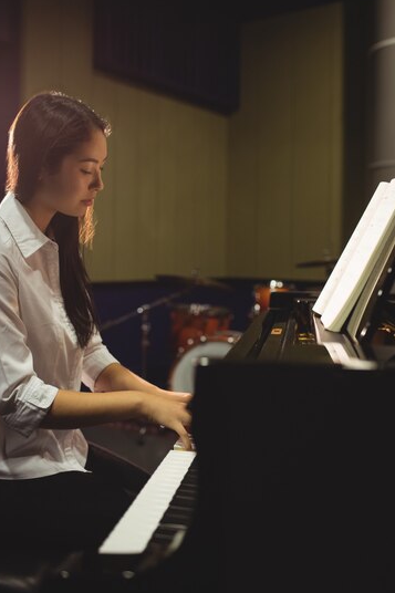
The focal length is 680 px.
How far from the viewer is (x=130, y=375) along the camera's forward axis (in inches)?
78.8

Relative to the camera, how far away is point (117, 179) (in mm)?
5985

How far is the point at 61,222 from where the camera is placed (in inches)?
77.1

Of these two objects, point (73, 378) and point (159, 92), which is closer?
point (73, 378)

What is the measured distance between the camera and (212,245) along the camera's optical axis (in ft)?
23.6

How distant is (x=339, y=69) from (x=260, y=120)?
96cm

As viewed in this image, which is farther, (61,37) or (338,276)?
(61,37)

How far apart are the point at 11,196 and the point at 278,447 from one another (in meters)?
1.08

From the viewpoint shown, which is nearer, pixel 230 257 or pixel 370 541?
pixel 370 541

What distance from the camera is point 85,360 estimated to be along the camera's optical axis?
6.71ft

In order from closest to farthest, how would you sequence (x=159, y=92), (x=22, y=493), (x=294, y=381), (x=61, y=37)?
(x=294, y=381)
(x=22, y=493)
(x=61, y=37)
(x=159, y=92)

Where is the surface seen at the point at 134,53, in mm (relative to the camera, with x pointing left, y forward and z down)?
(554, 5905, -2131)

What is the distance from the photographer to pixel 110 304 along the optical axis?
5796 millimetres

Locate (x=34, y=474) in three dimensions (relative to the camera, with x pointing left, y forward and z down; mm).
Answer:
(378, 1587, 412)

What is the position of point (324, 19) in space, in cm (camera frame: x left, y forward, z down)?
(-124, 653, -270)

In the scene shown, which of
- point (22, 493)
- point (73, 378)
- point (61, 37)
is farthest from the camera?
point (61, 37)

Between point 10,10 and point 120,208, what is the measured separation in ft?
6.00

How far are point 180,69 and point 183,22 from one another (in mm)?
420

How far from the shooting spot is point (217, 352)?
4.89m

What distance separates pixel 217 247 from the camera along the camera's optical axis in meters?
7.25

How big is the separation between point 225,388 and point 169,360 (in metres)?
5.23

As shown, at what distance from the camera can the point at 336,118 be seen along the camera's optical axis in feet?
21.6

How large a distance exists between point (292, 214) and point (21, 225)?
215 inches
